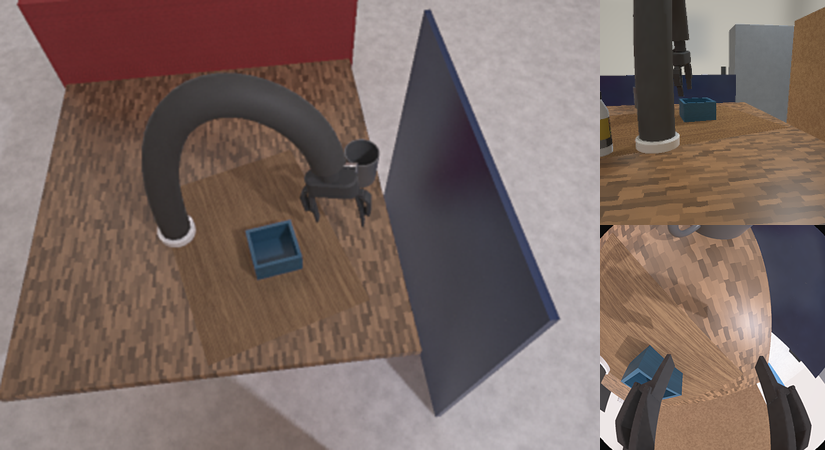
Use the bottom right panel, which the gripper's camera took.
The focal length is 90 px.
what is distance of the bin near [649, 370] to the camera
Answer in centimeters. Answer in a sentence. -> Along the camera's viewing axis, the bin near [649, 370] is 12.5 centimeters out.
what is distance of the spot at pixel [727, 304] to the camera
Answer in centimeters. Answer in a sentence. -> Along the camera's viewing axis, the spot at pixel [727, 304] is 13.9 centimeters out.
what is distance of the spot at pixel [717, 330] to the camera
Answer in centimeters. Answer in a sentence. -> Along the camera's viewing axis, the spot at pixel [717, 330] is 16.2 centimeters out.
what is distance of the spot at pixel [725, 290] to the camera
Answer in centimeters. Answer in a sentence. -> Along the camera's viewing axis, the spot at pixel [725, 290] is 12.6 centimeters out.
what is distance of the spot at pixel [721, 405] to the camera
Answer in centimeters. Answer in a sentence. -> Along the camera's viewing axis, the spot at pixel [721, 405] is 49.4 centimeters out.
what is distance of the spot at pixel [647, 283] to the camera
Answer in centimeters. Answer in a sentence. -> Along the camera's viewing axis, the spot at pixel [647, 283] is 9.9 centimeters out.
